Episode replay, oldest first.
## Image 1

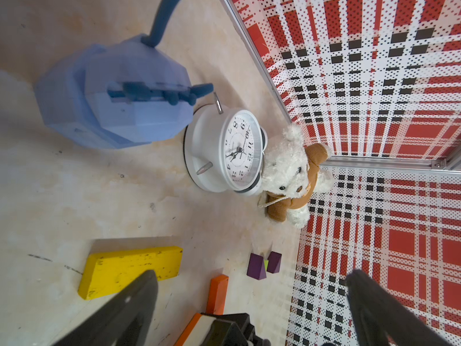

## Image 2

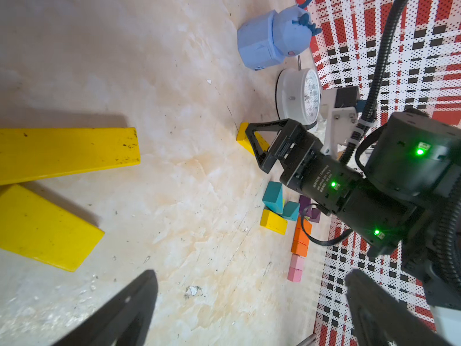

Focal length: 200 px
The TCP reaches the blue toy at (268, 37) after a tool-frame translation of two centimetres to the right, twelve centimetres up and twenty-four centimetres forward.
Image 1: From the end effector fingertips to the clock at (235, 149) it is eighteen centimetres.
